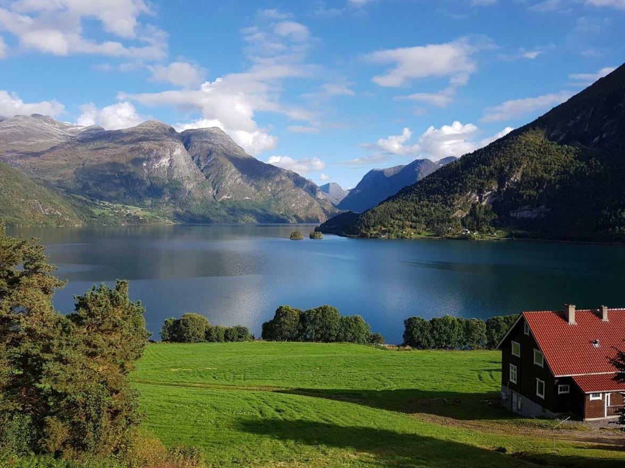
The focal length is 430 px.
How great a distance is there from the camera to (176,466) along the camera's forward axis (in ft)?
61.9

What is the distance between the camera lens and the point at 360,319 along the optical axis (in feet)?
222

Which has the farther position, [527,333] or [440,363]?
[440,363]

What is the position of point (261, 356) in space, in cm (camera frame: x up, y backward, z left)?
(-1420, -4975, 591)

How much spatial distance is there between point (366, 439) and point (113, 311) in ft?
49.7

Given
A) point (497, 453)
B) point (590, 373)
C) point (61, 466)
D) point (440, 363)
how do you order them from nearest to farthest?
point (61, 466) < point (497, 453) < point (590, 373) < point (440, 363)

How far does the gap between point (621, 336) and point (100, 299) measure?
3354cm

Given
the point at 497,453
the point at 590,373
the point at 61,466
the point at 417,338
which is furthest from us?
the point at 417,338

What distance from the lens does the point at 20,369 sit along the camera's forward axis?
19.6 meters

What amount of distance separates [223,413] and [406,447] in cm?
1146

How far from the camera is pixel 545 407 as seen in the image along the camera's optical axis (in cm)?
2916

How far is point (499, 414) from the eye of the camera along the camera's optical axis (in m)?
30.9

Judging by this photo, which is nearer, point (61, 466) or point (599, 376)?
point (61, 466)

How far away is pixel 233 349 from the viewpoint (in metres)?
54.1

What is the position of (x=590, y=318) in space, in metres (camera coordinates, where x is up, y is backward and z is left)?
(-6.21, -31.54, -20.34)

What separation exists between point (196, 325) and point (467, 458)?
49401 mm

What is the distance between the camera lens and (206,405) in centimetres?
2834

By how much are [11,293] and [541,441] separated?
28741 millimetres

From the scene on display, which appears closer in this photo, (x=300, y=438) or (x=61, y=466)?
(x=61, y=466)

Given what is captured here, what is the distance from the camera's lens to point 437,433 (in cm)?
2564

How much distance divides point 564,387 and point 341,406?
1490 cm

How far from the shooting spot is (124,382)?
1921 centimetres

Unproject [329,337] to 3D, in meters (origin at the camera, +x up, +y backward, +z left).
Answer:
(-15.99, -66.45, -2.63)
